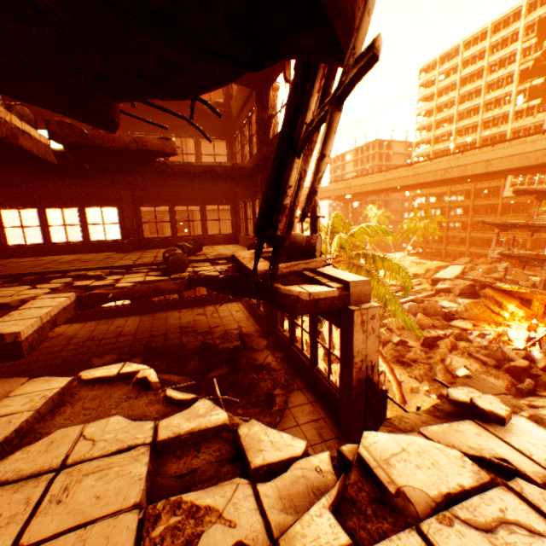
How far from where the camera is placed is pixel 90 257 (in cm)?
1038

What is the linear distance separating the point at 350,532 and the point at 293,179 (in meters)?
1.74

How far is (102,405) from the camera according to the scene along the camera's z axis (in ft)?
9.08

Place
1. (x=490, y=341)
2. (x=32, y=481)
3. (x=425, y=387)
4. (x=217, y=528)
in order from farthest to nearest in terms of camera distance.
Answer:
1. (x=490, y=341)
2. (x=425, y=387)
3. (x=32, y=481)
4. (x=217, y=528)

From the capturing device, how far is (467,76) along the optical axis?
51.2m

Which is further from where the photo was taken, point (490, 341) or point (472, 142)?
point (472, 142)

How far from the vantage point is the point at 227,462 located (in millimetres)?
1827

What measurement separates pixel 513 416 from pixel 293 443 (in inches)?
73.2

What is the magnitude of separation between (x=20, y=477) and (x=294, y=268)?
4.10 meters

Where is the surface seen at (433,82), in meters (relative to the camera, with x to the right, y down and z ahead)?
(34.04, -40.36, 57.78)

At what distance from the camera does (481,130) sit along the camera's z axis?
49906 mm

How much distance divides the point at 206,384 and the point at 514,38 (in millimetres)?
68518

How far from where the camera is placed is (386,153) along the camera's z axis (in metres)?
75.1

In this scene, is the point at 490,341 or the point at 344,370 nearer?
the point at 344,370

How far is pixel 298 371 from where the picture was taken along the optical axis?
7516 mm

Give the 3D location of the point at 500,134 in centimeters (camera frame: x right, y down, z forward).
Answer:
(3922, -2391, 4709)

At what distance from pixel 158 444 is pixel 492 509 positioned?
1962 millimetres

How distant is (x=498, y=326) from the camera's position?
2419cm

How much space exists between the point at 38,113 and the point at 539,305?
3713cm

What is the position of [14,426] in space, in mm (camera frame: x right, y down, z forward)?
(-2201, 1309, 2320)

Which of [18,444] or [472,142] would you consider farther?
[472,142]

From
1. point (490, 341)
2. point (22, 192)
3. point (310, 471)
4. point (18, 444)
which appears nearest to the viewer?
point (310, 471)

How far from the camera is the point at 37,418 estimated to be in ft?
8.49
